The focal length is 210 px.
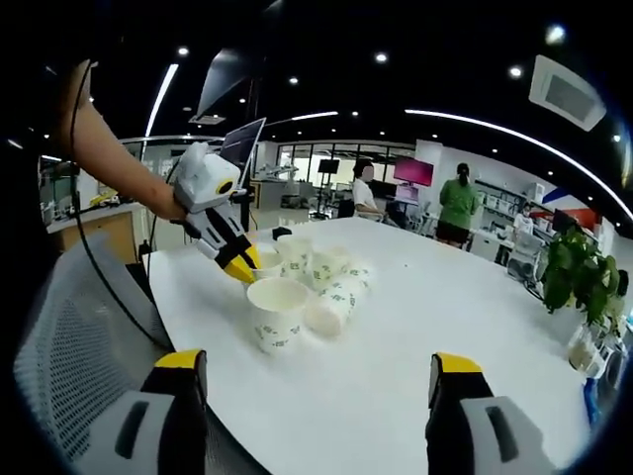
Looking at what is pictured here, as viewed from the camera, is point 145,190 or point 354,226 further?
point 354,226

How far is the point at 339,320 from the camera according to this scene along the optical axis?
27.2 cm

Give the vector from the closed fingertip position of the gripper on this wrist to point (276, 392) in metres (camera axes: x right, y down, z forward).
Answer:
(-0.057, 0.098, 0.065)

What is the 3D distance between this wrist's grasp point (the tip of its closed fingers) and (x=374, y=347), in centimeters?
18.6

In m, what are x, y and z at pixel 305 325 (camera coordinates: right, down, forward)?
(-0.019, 0.110, 0.312)

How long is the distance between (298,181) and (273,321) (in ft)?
17.799

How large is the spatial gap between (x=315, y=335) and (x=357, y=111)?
178.16 inches

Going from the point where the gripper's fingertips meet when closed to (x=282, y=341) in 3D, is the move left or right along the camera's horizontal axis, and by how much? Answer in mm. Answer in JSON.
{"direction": "left", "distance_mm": 55}

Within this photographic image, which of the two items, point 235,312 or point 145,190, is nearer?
point 145,190

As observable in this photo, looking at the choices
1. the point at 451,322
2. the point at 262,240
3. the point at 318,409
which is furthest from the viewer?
the point at 262,240

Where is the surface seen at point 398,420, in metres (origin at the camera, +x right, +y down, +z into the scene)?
(0.089, 0.182, 0.163)

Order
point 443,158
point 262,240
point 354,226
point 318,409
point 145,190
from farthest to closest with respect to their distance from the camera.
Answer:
point 443,158 → point 354,226 → point 262,240 → point 145,190 → point 318,409

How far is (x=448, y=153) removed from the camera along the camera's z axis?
3.940m

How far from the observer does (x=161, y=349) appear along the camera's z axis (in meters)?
0.208

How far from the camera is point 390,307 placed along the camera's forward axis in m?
0.385

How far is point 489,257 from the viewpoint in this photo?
205.2 cm

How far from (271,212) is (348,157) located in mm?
2755

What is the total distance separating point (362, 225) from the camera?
1114 millimetres

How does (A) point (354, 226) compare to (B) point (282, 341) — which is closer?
(B) point (282, 341)

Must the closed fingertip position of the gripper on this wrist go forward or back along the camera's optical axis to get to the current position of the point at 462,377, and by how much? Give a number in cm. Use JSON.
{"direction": "back", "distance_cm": 6.4}

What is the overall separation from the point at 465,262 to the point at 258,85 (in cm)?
111.2

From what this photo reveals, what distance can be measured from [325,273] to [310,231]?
19.09 inches

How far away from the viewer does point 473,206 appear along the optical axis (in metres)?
1.851

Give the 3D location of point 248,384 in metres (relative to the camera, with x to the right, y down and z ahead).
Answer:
(-0.078, 0.148, 0.195)

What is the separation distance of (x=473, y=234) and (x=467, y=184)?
701 millimetres

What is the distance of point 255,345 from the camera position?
10.04 inches

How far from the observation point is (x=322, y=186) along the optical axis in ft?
17.189
